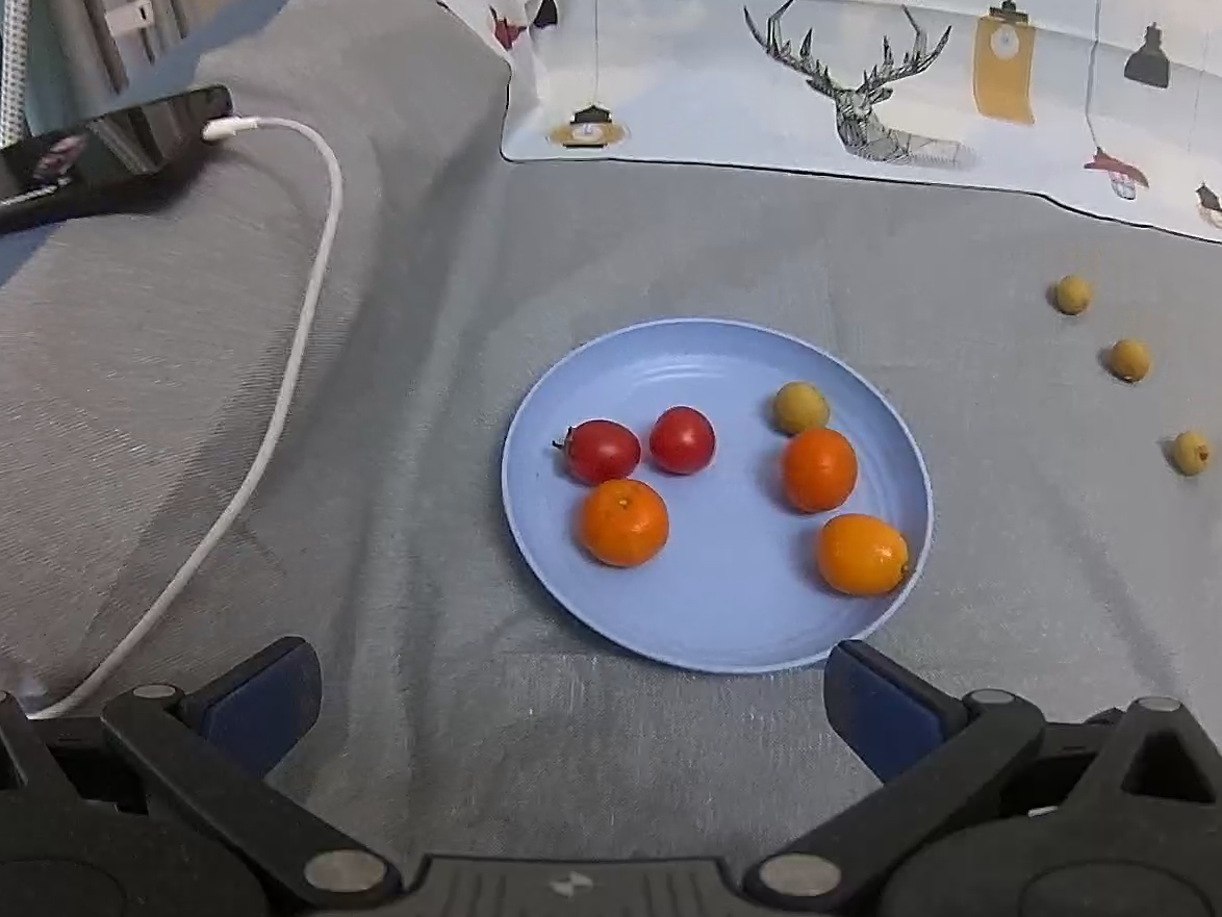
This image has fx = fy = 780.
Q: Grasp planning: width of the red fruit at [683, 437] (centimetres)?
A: 3.1 centimetres
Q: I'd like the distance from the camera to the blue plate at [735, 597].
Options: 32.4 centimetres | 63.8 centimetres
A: 32.4 centimetres
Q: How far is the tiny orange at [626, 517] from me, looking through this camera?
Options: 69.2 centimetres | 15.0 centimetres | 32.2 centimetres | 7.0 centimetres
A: 32.2 centimetres
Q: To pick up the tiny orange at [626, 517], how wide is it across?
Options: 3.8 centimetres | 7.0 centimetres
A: 3.8 centimetres
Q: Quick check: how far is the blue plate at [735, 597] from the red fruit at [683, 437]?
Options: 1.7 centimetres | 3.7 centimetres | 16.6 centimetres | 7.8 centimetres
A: 7.8 centimetres
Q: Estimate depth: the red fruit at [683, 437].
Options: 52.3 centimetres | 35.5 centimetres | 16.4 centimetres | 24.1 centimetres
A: 35.5 centimetres
